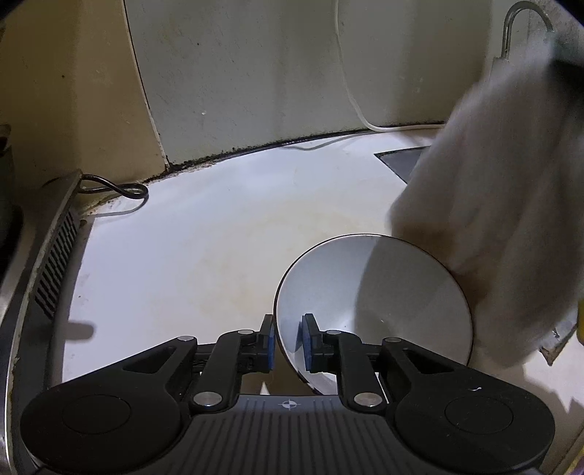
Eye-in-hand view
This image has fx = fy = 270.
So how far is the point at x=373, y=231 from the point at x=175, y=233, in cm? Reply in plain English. That's roughly 22.2 cm.
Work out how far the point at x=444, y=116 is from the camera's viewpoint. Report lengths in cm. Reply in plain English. Approximately 46.0 cm.
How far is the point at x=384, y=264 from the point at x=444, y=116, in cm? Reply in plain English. My estimate is 49.1 cm.
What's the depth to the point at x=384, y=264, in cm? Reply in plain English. 17.5 cm or so.
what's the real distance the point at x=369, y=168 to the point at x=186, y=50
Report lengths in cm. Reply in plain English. Looks like 29.9 cm.
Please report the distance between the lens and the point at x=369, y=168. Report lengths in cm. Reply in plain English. It's 36.3 cm away.
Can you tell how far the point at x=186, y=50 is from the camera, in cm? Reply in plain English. That's 26.2 cm.
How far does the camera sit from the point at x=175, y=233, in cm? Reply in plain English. It's about 29.6 cm away.
